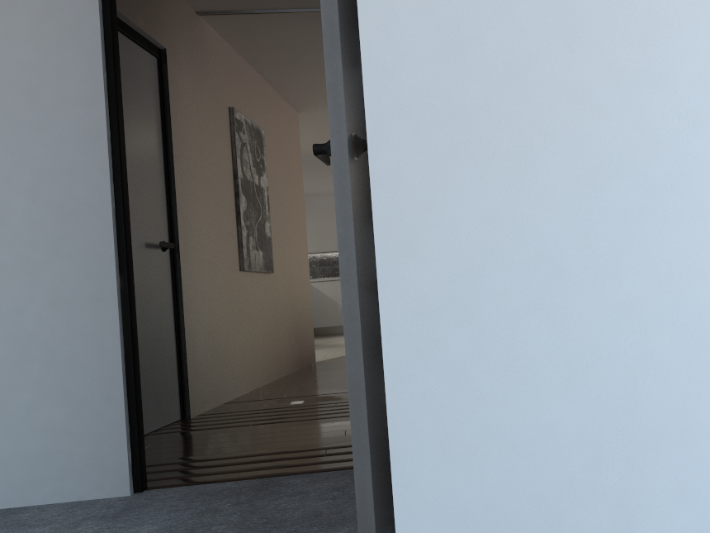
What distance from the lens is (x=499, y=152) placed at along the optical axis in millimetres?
1040

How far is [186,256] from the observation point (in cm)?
433

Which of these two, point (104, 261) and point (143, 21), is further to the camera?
point (143, 21)

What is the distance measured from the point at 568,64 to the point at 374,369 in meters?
0.98

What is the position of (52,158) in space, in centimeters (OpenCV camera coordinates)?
(-100, -36, 257)

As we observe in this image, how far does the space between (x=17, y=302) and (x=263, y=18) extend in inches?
119

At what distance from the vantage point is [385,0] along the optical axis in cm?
107

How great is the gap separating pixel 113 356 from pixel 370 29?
1802mm

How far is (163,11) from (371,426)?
3.36m

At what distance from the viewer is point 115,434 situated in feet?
8.31

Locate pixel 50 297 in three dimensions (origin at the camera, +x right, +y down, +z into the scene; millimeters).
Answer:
(-1001, 102, 2553)

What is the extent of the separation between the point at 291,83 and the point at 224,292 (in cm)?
235

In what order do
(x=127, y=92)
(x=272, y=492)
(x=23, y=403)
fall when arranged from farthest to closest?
(x=127, y=92) > (x=23, y=403) > (x=272, y=492)

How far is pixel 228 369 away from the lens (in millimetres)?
4859

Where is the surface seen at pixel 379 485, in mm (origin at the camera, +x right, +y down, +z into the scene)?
(59, 525, 1741)

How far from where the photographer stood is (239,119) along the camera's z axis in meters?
5.42

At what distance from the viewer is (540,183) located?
1029 mm

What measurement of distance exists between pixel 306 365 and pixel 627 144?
20.0ft

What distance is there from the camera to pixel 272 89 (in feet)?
21.5

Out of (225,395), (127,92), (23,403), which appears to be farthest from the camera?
(225,395)

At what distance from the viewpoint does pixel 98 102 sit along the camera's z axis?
8.47 ft

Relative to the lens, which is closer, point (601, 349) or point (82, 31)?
point (601, 349)

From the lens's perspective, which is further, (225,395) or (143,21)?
(225,395)
